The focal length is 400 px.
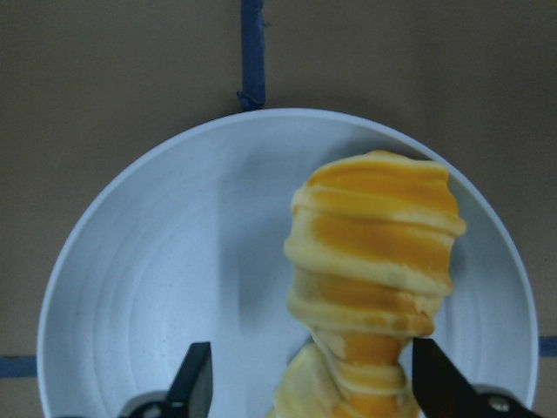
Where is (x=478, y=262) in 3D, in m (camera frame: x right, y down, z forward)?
(0.086, 0.023, 0.176)

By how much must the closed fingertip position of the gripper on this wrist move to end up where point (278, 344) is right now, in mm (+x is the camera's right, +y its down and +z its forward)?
(-13, 4, 25)

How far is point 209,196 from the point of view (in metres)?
0.178

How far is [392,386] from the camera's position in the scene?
13.7cm

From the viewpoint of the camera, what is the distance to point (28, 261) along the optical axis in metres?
0.184

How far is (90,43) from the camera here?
17.9cm

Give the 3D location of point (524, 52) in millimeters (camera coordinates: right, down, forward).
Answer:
(111, -71, 184)

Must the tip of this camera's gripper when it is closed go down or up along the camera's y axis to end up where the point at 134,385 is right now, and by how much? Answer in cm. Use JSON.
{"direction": "down", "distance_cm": 2.2}

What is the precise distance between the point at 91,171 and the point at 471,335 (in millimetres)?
188

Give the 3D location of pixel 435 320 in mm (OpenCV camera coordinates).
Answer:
(72, 52, 188)

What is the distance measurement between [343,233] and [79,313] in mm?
115

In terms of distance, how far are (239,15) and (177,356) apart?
15.6 centimetres

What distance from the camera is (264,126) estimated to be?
0.530 feet

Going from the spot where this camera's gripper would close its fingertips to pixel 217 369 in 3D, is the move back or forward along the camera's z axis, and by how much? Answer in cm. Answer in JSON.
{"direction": "forward", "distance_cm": 2.5}

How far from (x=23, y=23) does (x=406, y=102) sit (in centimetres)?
17.4

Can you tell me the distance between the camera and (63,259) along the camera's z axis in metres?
0.156

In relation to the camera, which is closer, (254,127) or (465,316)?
(254,127)

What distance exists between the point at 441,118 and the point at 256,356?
0.451 feet

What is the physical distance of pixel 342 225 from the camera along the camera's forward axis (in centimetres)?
14.1

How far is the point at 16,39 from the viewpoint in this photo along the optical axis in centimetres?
17.8

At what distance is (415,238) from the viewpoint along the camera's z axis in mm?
140

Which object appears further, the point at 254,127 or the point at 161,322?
the point at 161,322

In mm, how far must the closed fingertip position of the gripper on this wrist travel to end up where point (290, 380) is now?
14

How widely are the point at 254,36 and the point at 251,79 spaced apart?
1.9 centimetres
